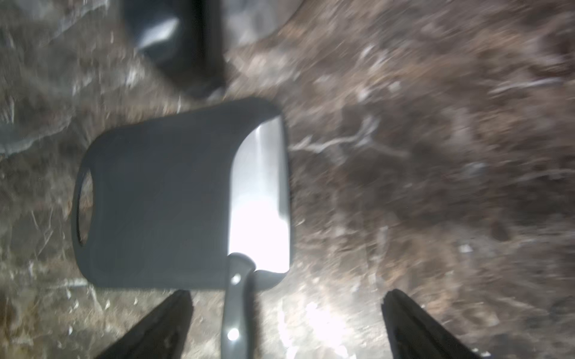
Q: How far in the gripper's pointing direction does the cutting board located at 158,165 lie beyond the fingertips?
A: 0.163 meters.
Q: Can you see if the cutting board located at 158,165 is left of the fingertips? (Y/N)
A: Y.
